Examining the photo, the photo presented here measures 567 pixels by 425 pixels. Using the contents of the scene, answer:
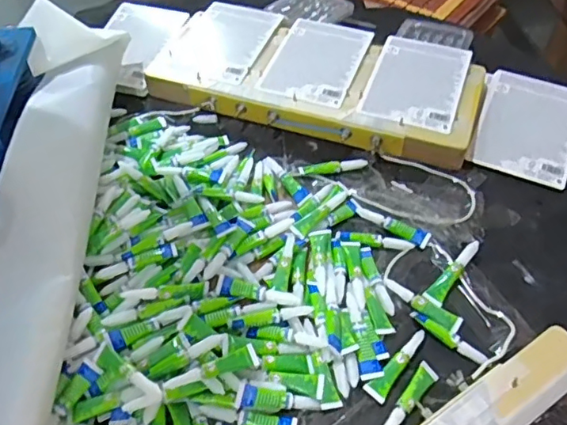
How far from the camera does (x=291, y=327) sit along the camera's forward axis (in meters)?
0.521

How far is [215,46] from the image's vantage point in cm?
75.2

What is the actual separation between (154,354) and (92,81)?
332 millimetres

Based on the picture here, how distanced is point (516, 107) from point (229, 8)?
42.7 centimetres

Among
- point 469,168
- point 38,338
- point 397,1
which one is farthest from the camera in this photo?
point 397,1

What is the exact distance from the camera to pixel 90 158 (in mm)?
585

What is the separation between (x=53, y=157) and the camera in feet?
1.726

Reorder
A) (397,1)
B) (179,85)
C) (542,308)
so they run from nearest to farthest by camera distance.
(542,308), (179,85), (397,1)

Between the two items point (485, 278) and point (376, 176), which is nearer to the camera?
point (485, 278)

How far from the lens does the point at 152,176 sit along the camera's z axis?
634 mm

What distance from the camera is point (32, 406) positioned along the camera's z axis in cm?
42.2

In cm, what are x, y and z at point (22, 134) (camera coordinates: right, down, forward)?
(-25.0, -7.4, 52.5)

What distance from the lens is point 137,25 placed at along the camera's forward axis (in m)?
0.840

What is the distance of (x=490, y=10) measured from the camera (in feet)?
3.899

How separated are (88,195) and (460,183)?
0.416 m

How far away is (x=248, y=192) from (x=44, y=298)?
238mm

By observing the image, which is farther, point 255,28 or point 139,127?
point 255,28

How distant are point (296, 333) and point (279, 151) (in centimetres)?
25.9

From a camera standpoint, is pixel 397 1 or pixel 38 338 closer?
pixel 38 338

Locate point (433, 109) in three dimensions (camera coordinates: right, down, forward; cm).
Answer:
(18.2, -12.5, 67.2)

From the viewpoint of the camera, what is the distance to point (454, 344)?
0.517m

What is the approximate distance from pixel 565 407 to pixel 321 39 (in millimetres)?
535

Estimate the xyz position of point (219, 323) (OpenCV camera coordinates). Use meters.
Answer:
(-0.058, 0.101, 0.508)
